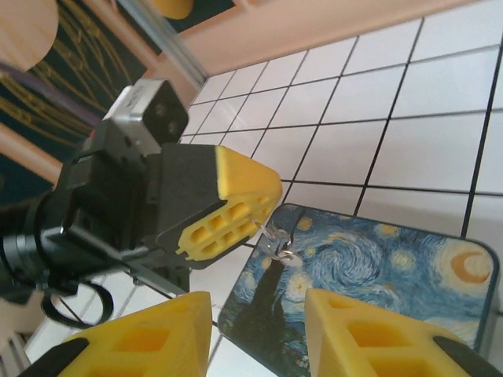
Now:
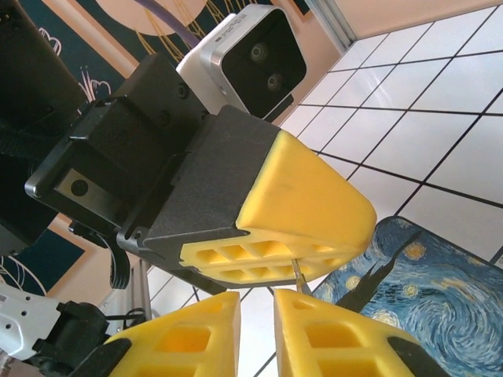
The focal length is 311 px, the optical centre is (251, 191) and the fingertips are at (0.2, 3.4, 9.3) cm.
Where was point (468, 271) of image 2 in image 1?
[341, 225]
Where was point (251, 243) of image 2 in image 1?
[228, 209]
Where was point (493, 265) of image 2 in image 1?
[355, 216]
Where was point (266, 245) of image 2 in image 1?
[232, 210]
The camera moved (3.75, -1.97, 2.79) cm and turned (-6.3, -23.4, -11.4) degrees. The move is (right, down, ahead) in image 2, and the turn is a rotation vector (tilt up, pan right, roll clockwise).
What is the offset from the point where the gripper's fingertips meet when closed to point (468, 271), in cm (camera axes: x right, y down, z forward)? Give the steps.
In image 1: (341, 225)
Lens distortion: small
Corrected for the turn = (341, 225) rotated by (6.3, 23.4, 11.4) degrees = (497, 230)
Parallax in y = 230 - 271 = -41 px
Pixels from centre = 230 - 191 = 39 px
Depth = (focal length * move down - pixels from centre * move ahead) / parallax = (311 * (-1.97) - 39 * 2.79) / (-41) = (-612.67 - 108.81) / (-41) = -721.48 / (-41) = 17.6 cm
Right of the camera = (x - centre x) * depth / focal length = (468 - 251) * 17.6 / 311 = 12.3 cm
Down from the camera = (y - centre y) * depth / focal length = (271 - 191) * 17.6 / 311 = 4.5 cm
From the fingertips = (right, down, depth) - fingertips = (12.3, 4.5, 17.6) - (0.2, 3.4, 9.3) = (12.1, 1.1, 8.3) cm
Would closing now pinch that exact spot? no
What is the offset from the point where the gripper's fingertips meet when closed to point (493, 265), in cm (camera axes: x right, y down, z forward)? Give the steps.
In image 1: (355, 216)
Lens distortion: small
Corrected for the turn = (355, 216) rotated by (6.3, 23.4, 11.4) degrees = (521, 224)
Parallax in y = 224 - 265 = -41 px
Pixels from centre = 224 - 191 = 33 px
Depth = (focal length * move down - pixels from centre * move ahead) / parallax = (311 * (-1.97) - 33 * 2.79) / (-41) = (-612.67 - 92.07) / (-41) = -704.74 / (-41) = 17.2 cm
Right of the camera = (x - centre x) * depth / focal length = (493 - 251) * 17.2 / 311 = 13.4 cm
Down from the camera = (y - centre y) * depth / focal length = (265 - 191) * 17.2 / 311 = 4.1 cm
From the fingertips = (right, down, depth) - fingertips = (13.4, 4.1, 17.2) - (0.2, 3.4, 9.3) = (13.2, 0.7, 7.9) cm
Would closing now pinch that exact spot? no
